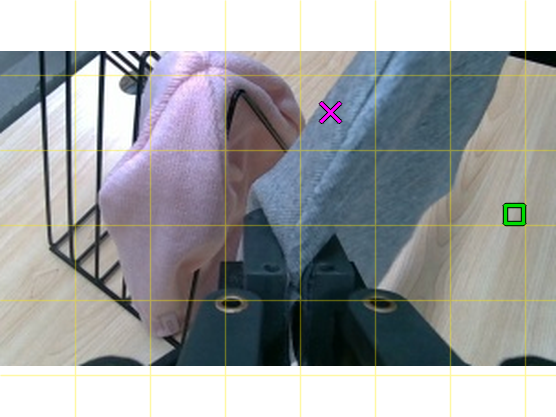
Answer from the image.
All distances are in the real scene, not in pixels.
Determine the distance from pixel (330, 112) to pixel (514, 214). Close to 340 millimetres.
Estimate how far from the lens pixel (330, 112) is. Somewhere near 99 millimetres.
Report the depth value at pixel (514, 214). Roughly 374 millimetres from the viewpoint.
